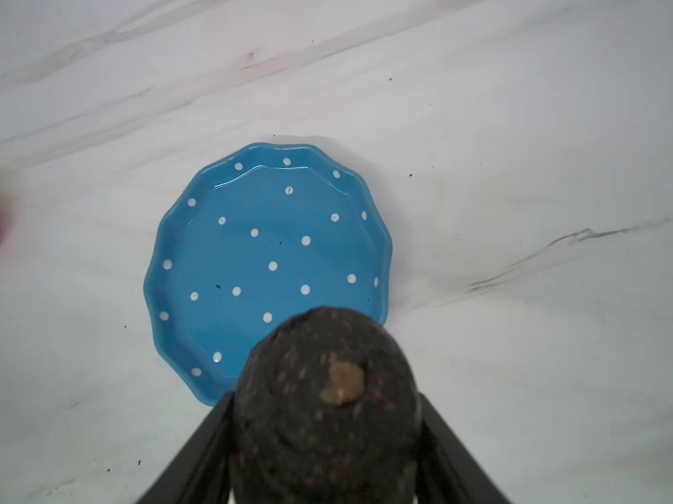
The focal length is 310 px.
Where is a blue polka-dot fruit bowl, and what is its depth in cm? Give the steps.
Pixel: (273, 238)
Endpoints: (150, 313), (374, 206)
Span in pixels = sqrt((374 - 150)^2 + (313 - 206)^2) = 248 px
True span: about 19.2 cm
Distance = focal length * true span / span in pixels = 310 * 19.2 / 248 = 24.0 cm
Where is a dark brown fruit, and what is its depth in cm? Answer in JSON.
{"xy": [328, 406], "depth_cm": 5.8}
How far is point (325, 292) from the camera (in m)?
0.23
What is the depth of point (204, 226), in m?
0.27
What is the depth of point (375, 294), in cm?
22.1
